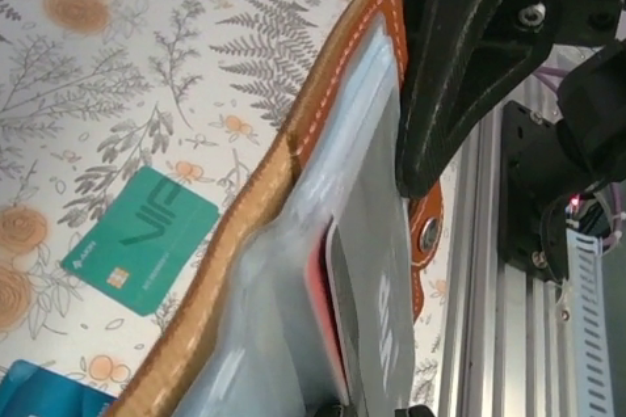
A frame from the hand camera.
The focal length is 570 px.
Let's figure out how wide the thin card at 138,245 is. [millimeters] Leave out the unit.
53

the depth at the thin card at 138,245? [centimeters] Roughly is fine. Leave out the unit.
33

